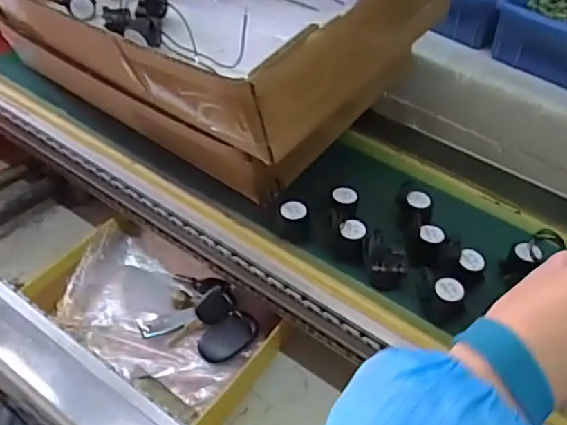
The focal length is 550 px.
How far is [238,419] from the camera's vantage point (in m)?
0.468

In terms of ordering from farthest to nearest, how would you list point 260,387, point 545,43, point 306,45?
point 545,43
point 260,387
point 306,45

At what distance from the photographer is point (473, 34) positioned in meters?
0.609

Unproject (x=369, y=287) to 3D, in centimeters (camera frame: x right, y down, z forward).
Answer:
(6.7, 5.8, 42.1)

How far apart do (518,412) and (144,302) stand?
41.3cm

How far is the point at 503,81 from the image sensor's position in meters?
0.569

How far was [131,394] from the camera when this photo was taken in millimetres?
372

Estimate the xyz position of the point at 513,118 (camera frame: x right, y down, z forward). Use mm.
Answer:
(237, -97, 560)

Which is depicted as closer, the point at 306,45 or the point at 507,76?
the point at 306,45

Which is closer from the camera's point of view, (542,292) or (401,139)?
(542,292)

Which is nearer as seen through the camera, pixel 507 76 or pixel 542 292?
pixel 542 292

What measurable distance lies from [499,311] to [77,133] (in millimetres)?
472

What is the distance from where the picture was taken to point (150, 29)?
50.7cm

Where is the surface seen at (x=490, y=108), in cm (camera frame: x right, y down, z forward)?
(21.8, -10.9, 57.4)

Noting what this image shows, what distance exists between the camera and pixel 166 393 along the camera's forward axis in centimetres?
47.6

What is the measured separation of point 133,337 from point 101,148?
0.615 feet

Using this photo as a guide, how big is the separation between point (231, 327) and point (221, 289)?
39 millimetres

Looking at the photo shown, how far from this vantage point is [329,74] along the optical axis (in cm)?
41.7

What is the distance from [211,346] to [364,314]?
0.165 meters

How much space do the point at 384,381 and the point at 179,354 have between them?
1.065 ft

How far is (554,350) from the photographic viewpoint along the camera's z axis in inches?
8.88

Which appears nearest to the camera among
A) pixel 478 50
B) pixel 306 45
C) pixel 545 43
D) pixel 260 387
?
pixel 306 45

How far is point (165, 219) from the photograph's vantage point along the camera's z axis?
51.4cm
